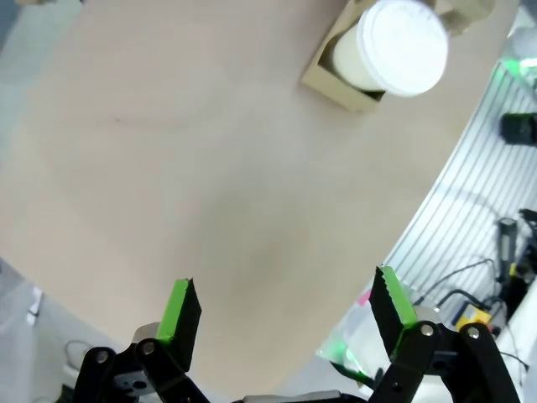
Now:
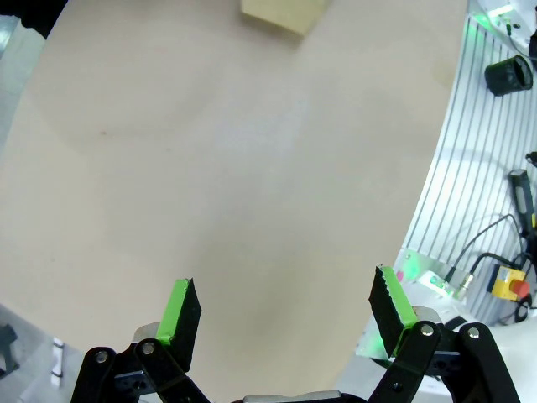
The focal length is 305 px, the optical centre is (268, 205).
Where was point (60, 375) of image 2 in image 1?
[36, 314]
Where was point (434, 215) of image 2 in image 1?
[416, 244]
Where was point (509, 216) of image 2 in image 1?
[489, 260]
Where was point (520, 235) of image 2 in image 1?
[496, 279]
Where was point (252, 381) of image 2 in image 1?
[217, 362]
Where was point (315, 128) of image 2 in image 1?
[319, 151]
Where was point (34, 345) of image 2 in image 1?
[16, 281]
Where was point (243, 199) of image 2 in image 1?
[240, 204]
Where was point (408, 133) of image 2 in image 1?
[406, 172]
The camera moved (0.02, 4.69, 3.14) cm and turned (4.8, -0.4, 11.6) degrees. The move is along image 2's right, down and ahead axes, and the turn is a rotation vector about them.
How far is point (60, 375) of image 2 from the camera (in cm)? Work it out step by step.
Match in image 1: (36, 314)
Lens distortion: too large to triangulate
Depth ≈ 132.9 cm
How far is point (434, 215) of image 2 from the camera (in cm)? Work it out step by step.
Match in image 1: (416, 244)
Lens distortion: too large to triangulate
Depth ≈ 55.7 cm
